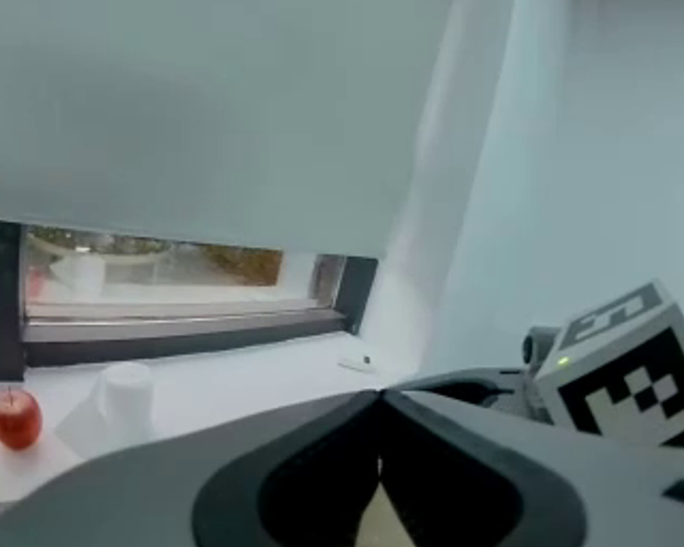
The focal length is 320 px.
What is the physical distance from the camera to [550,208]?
1.525 metres

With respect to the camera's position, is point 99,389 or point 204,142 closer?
point 99,389

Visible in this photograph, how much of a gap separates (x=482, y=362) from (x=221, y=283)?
121.1 cm

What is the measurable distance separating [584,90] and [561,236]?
861 mm

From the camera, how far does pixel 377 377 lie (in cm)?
86.4

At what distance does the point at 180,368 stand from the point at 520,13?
4.546 ft

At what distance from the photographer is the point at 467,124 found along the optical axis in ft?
2.707

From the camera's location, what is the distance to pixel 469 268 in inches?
38.52

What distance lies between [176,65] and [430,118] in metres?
0.733

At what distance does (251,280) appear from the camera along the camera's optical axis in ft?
3.967

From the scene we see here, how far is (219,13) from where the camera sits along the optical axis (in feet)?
1.402

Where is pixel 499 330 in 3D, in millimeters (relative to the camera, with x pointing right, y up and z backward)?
(903, -346, -1743)

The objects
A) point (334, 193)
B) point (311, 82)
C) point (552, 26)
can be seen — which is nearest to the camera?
point (311, 82)

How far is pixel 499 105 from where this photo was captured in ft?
2.636

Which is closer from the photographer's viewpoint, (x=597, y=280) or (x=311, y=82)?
(x=311, y=82)

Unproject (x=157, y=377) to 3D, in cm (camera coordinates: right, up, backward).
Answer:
(-37.9, -21.6, -62.2)

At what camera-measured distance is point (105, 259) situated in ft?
2.702

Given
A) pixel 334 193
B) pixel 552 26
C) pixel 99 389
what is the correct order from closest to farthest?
pixel 99 389, pixel 334 193, pixel 552 26

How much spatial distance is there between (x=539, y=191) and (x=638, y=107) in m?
0.786

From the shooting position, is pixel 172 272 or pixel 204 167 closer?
pixel 204 167

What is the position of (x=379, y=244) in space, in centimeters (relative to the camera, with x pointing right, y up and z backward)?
(11.0, 8.5, -94.9)

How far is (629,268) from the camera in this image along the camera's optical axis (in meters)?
1.284

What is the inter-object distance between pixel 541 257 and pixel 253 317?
150.5 cm
